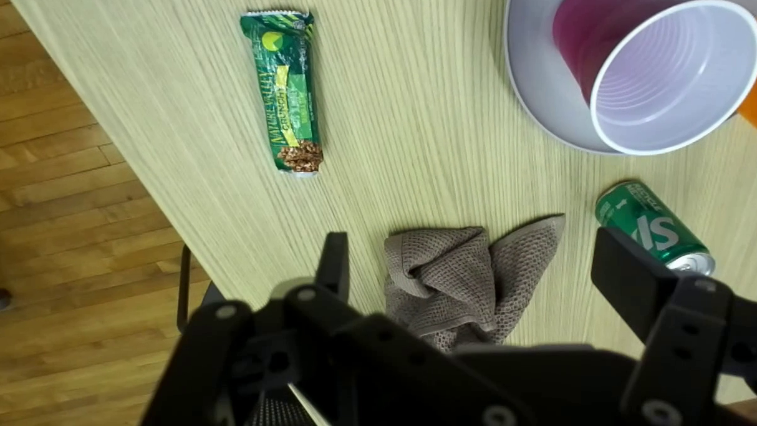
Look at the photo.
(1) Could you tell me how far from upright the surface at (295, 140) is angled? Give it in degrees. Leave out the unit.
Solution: 87
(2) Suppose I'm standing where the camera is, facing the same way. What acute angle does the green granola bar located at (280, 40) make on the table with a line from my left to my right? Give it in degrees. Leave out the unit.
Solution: 90
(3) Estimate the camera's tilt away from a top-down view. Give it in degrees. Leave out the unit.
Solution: 39
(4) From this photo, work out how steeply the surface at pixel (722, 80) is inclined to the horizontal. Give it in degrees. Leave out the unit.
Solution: 84
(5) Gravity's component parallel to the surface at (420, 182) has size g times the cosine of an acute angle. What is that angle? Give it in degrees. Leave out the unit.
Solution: 90
